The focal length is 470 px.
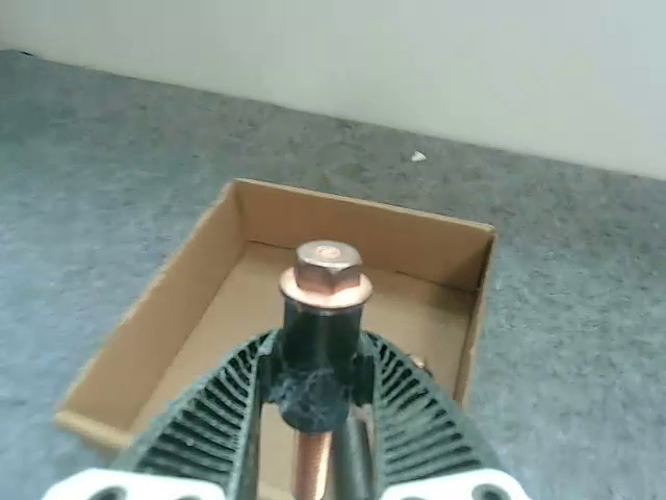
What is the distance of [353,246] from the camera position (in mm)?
278

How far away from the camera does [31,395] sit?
9.91 inches

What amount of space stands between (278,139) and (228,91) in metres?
0.094

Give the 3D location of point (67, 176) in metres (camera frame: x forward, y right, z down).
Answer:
(0.386, -0.228, -0.060)

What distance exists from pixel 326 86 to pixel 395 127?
6.8cm

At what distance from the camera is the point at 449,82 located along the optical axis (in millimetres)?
352

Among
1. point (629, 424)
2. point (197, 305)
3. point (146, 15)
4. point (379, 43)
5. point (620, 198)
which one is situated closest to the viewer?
point (629, 424)

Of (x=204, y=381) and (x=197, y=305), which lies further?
(x=197, y=305)

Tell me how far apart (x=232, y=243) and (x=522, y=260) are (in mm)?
180

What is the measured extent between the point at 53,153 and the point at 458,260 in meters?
0.363

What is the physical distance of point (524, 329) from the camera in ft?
0.848

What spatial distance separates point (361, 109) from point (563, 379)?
0.263m

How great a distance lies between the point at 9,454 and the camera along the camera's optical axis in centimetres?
23.0

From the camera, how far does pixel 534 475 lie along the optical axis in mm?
208

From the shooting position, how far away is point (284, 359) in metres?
0.112

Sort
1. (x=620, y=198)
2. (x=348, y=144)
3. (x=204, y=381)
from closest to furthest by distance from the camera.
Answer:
(x=204, y=381), (x=620, y=198), (x=348, y=144)

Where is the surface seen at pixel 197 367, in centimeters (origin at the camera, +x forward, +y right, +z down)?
(25.2, -7.9, 6.3)

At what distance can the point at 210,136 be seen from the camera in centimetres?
41.0

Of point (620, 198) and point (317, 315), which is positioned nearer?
point (317, 315)

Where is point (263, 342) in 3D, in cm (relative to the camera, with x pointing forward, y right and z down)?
(11.5, -2.0, 2.3)

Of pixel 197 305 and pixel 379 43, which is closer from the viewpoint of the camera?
pixel 197 305

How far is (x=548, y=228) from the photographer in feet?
1.011

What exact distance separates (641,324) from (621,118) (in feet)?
0.485
